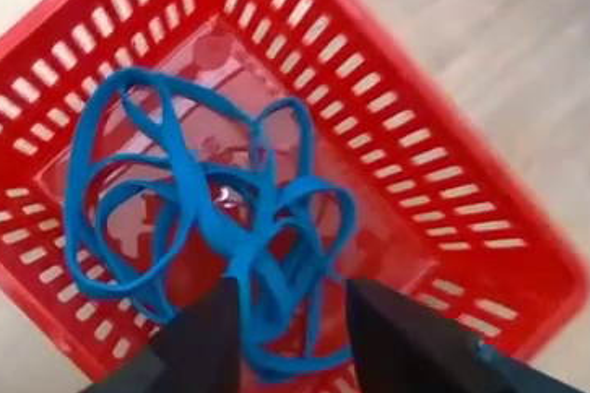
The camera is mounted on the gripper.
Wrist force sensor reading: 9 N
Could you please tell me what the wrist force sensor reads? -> It reads 9 N.
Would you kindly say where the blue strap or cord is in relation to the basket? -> The blue strap or cord is in the basket.
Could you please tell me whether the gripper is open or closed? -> The gripper is open, with a gap between its two dark fingers.
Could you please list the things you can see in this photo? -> I can see a plastic basket, a tangled blue strap or cord, a pale surface, and dark gripper fingers at the bottom edge.
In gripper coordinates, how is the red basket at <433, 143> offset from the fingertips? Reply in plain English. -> You'd move 44 millimetres to the right, 23 millimetres up and 49 millimetres forward.
